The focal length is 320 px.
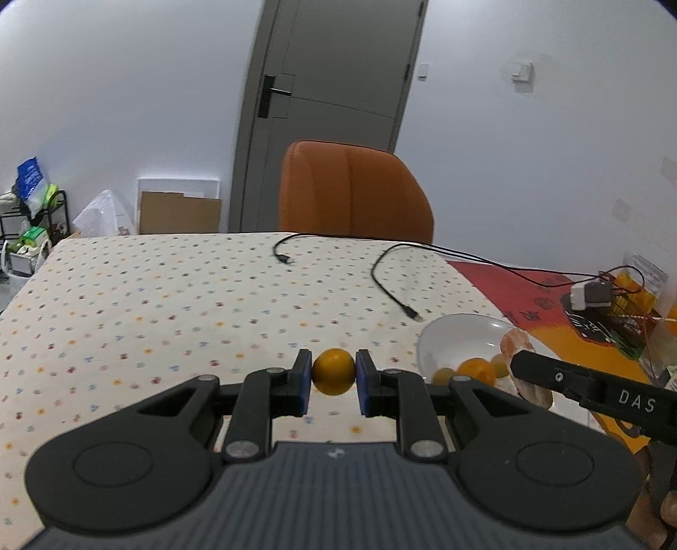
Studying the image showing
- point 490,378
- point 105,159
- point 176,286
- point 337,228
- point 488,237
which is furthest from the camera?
point 105,159

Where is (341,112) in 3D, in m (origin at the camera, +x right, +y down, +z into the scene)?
(0.032, -0.916, 1.526)

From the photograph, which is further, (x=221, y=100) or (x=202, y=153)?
(x=202, y=153)

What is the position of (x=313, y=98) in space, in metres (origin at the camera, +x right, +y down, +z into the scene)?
(-0.115, -0.963, 1.444)

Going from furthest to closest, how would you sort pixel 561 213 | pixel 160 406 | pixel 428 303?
pixel 561 213
pixel 428 303
pixel 160 406

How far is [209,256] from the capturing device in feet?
1.395

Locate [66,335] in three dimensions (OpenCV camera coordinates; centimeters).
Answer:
(-27.4, 5.4, 23.0)

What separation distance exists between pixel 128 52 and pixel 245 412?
1.797 m

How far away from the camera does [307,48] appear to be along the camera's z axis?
1286mm

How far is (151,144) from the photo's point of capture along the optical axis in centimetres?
130.2

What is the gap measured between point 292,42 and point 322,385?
1.698 metres

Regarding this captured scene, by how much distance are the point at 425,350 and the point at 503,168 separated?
1021mm

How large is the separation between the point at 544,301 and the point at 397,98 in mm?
1503

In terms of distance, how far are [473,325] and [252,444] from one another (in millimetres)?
337

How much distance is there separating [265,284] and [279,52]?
146.2cm

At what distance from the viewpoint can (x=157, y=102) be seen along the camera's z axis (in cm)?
120.0

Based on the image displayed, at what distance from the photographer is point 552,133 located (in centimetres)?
76.6

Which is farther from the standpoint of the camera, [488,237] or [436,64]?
[436,64]

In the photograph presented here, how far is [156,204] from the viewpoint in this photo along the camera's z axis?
1.406m

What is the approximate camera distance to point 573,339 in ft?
1.428

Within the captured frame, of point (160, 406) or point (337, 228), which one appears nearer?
point (160, 406)

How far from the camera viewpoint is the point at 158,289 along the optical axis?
0.335m

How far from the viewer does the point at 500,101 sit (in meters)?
0.956
